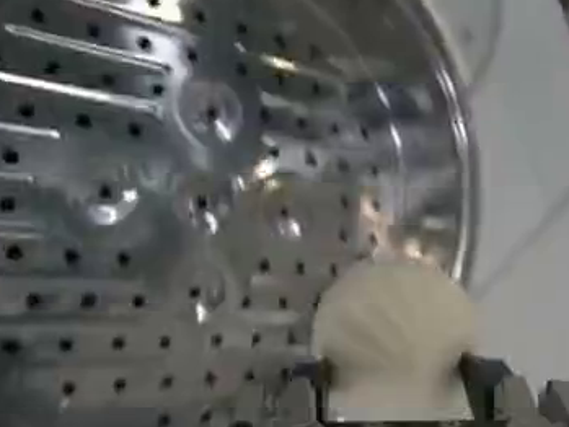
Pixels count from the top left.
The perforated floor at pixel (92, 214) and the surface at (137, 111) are 6 centimeters apart.
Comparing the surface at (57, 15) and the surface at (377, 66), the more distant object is the surface at (377, 66).
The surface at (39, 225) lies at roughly 29 centimeters from the camera.
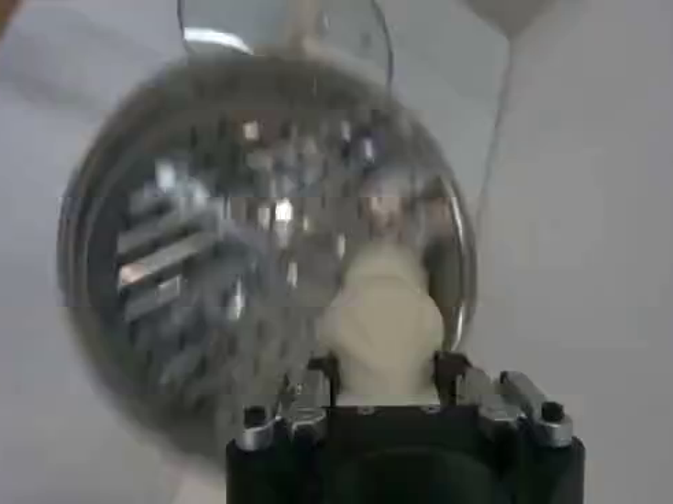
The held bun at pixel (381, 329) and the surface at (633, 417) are 29 centimeters apart.
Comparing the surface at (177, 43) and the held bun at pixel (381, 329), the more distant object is the surface at (177, 43).
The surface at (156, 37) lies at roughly 53 centimeters from the camera.
